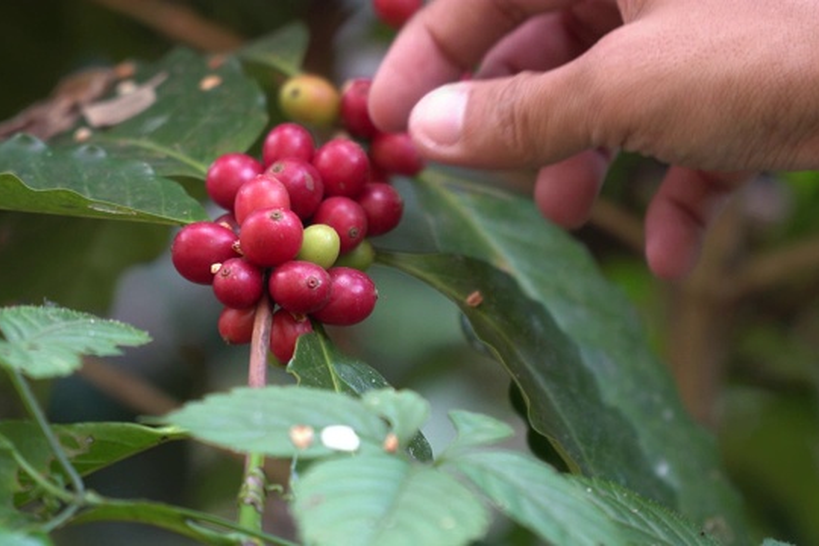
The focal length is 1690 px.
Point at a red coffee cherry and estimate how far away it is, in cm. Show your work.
Location: (348, 298)
Edge pixels: (331, 323), (364, 273)
Size in the image = √((364 − 331)² + (323 − 273)²) = 60 px
True size ≈ 1.6 cm
Depth = focal length × true size ÷ size in the image = 1690 × 1.6 ÷ 60 = 45.1 cm
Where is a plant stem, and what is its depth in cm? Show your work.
Location: (53, 446)
Edge pixels: (14, 369), (75, 513)
Size in the image = √((75 − 14)² + (513 − 369)²) = 156 px
True size ≈ 3.3 cm
Depth = focal length × true size ÷ size in the image = 1690 × 3.3 ÷ 156 = 35.8 cm
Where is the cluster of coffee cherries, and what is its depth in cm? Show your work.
Location: (299, 225)
Edge pixels: (220, 334), (375, 131)
Size in the image = √((375 − 220)² + (334 − 131)²) = 255 px
True size ≈ 6.8 cm
Depth = focal length × true size ÷ size in the image = 1690 × 6.8 ÷ 255 = 45.1 cm
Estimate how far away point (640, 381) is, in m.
0.566
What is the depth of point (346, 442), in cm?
34.8
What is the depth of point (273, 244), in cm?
43.2
